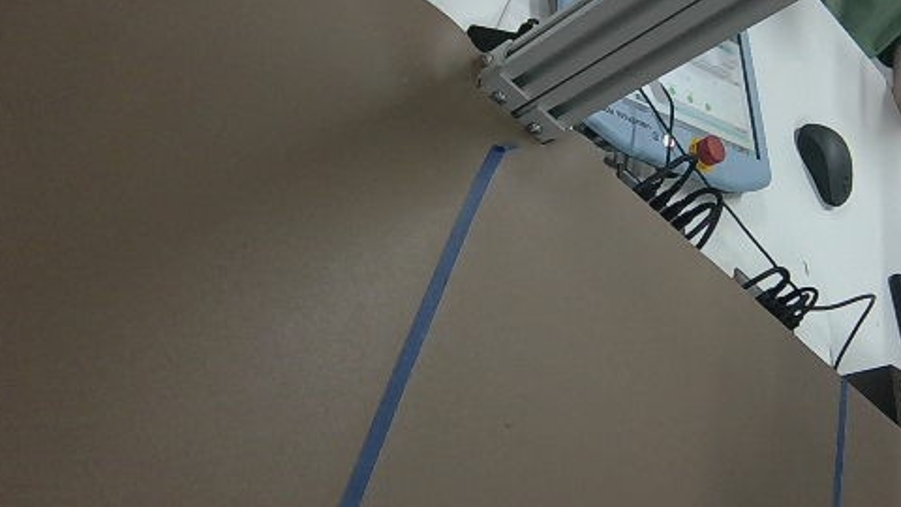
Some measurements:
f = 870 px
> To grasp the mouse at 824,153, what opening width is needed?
6 centimetres
